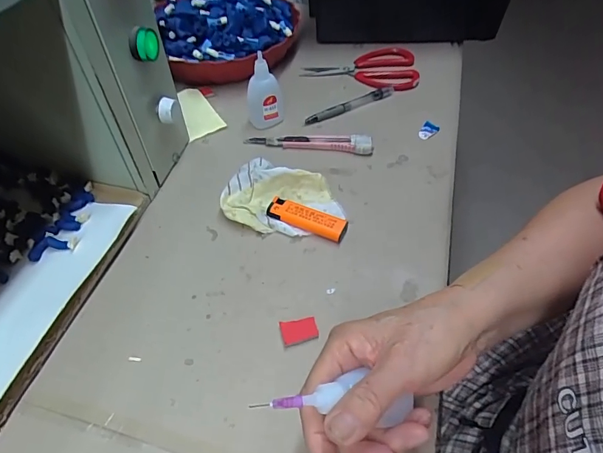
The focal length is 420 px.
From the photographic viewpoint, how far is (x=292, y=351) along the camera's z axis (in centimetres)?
33.6

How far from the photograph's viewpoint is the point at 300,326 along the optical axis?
345 millimetres

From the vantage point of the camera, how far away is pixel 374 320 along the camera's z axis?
0.861 feet

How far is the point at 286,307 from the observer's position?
359mm

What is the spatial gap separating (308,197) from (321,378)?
0.224 m

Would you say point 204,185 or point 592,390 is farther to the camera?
point 204,185

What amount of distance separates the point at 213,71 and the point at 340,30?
20.2cm

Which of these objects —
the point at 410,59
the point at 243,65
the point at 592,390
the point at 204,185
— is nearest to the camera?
the point at 592,390

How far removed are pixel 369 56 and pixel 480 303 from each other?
0.466m

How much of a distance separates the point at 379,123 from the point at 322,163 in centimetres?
13.6

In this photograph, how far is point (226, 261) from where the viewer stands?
1.288 feet

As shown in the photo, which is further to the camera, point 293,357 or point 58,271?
point 58,271

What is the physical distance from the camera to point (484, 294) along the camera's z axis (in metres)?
0.268

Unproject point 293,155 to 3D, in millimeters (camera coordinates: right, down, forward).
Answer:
(-9, -84, 491)

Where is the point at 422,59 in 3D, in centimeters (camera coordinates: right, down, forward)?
(17.4, -23.9, 60.2)

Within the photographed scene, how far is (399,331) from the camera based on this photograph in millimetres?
249

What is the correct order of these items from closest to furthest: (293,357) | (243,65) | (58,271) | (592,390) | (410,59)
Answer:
(592,390) < (293,357) < (58,271) < (243,65) < (410,59)

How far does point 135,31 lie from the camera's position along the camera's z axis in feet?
1.208

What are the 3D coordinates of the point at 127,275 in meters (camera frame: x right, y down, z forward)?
(-0.162, 0.045, 0.387)

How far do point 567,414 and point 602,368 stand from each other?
32mm

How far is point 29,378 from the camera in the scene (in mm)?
319

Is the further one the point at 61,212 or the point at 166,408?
the point at 61,212

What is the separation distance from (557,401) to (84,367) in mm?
328
